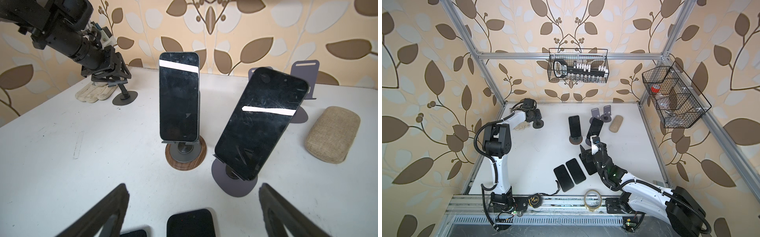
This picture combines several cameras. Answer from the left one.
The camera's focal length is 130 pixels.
so is the grey-purple stand at 230,184 left of the tool tip or what no
How far is it, along the gripper's heading, from the fingertips to the wood-rimmed phone stand at 185,158? Answer in cm. 15 cm
Distance the end effector must still advance to draw level with the grey-purple stand at 230,184? Answer in cm. 10 cm
